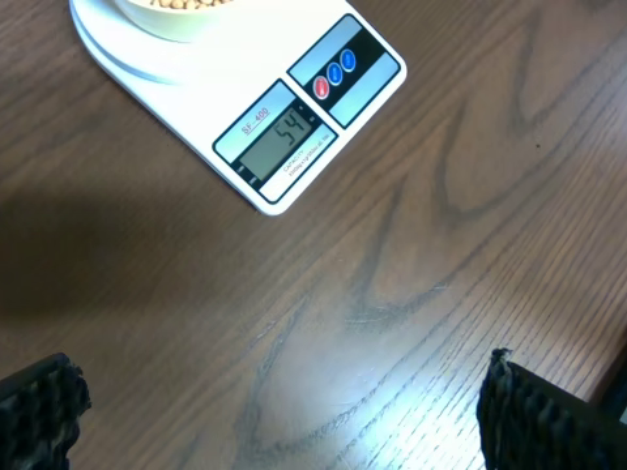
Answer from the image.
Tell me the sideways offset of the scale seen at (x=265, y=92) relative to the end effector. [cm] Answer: My estimate is 1.3 cm left.
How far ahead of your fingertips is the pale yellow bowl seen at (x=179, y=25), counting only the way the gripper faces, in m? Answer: It's 0.193 m.
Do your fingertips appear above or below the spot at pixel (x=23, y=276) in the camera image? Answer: The fingertips appear below the spot at pixel (x=23, y=276) in the camera image.
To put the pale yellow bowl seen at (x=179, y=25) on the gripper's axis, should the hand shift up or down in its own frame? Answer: Shift up.
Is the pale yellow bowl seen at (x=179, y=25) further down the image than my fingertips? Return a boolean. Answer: False.
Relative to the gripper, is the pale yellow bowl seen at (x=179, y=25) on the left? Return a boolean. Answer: True
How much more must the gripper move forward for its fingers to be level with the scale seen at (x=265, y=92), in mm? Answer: 221 mm along the approach axis.
